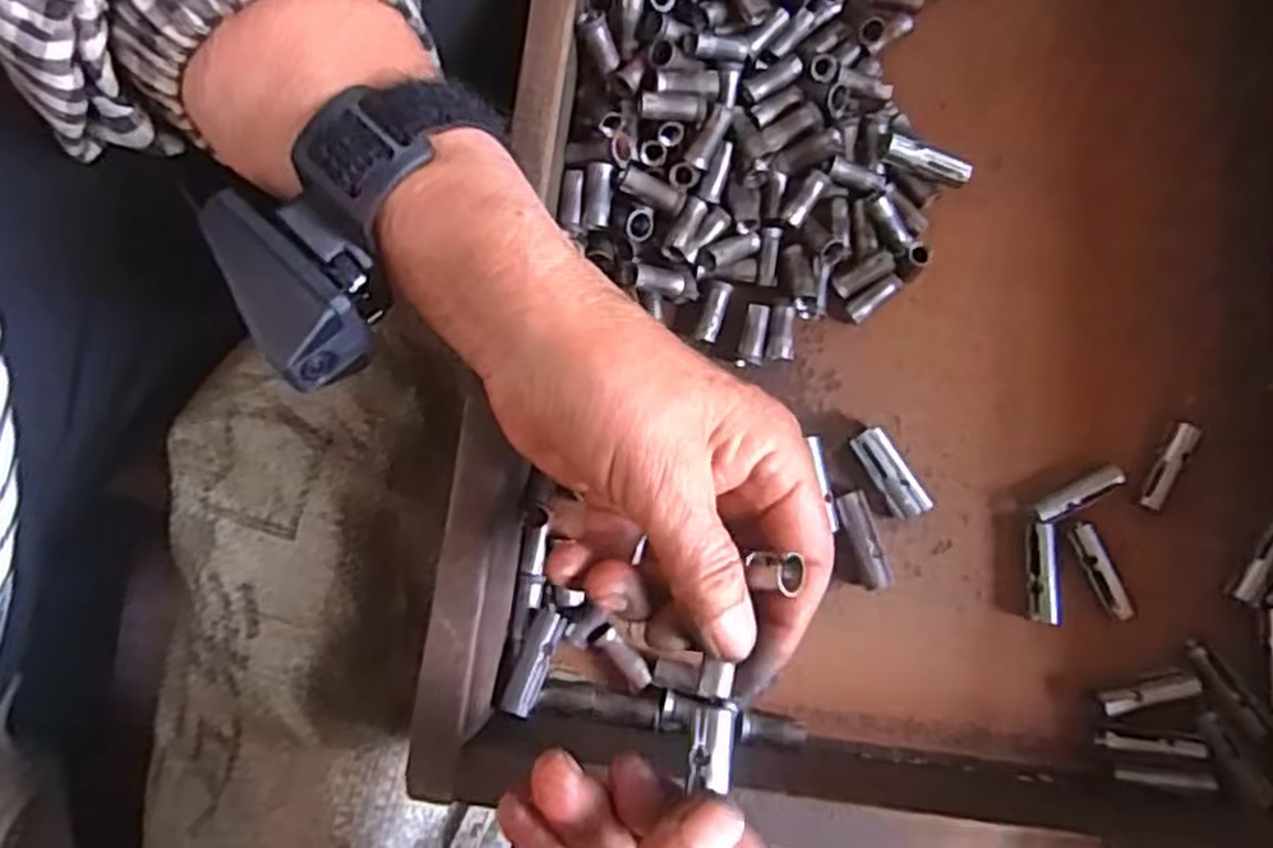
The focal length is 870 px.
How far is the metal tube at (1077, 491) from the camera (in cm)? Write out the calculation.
Endpoints: (1032, 517), (1122, 470)
Real span ≈ 3.9 cm
Apparent span = √((1122 − 1032)² + (517 − 470)²) = 102 px
Distance from the camera = focal length × real span ÷ apparent span = 870 × 3.9 ÷ 102 = 33.3 cm
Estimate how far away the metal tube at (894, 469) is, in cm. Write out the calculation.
Endpoints: (859, 430), (918, 519)
Real span ≈ 4.1 cm
Apparent span = √((918 − 859)² + (519 − 430)²) = 107 px
Distance from the camera = focal length × real span ÷ apparent span = 870 × 4.1 ÷ 107 = 33.3 cm
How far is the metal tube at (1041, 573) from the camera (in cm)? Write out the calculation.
Endpoints: (1042, 520), (1044, 626)
Real span ≈ 4.0 cm
Apparent span = √((1044 − 1042)² + (626 − 520)²) = 106 px
Distance from the camera = focal length × real span ÷ apparent span = 870 × 4.0 ÷ 106 = 32.8 cm
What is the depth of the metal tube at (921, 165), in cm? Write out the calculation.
Endpoints: (886, 144), (969, 183)
Real span ≈ 3.6 cm
Apparent span = √((969 − 886)² + (183 − 144)²) = 92 px
Distance from the camera = focal length × real span ÷ apparent span = 870 × 3.6 ÷ 92 = 34.0 cm
